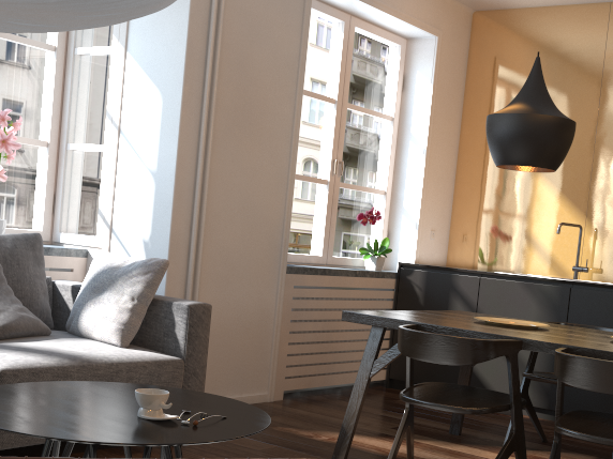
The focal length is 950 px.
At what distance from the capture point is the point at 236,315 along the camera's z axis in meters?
5.32

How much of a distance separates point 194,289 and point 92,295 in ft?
2.52

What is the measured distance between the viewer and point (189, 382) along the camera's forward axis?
4256 mm

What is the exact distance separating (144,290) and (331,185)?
7.51 feet

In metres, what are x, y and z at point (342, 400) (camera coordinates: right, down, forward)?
(0.22, 1.07, 5.86)

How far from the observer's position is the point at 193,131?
16.3ft

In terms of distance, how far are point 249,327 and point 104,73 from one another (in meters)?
48.1

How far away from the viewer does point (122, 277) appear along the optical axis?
14.2 ft

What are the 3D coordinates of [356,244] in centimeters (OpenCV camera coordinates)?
(281, 86, 5326)

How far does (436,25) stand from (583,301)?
2.28 m

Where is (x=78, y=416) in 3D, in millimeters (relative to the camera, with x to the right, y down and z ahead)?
(-589, 486, 2454)

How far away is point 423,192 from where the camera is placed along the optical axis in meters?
6.77

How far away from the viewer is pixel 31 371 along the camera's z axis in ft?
11.8

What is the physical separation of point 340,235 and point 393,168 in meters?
45.8

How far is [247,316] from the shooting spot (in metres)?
5.39

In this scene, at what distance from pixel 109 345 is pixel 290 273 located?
1676 mm

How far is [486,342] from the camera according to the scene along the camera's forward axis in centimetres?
360

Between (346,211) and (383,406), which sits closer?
(383,406)

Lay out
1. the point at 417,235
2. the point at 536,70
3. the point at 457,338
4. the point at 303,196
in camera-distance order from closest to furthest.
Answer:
the point at 457,338, the point at 536,70, the point at 417,235, the point at 303,196

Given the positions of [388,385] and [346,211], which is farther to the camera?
[346,211]

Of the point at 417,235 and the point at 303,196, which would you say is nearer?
the point at 417,235

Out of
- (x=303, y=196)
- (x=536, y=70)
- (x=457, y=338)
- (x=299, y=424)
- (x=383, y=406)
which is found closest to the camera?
(x=457, y=338)

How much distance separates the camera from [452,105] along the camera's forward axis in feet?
23.0
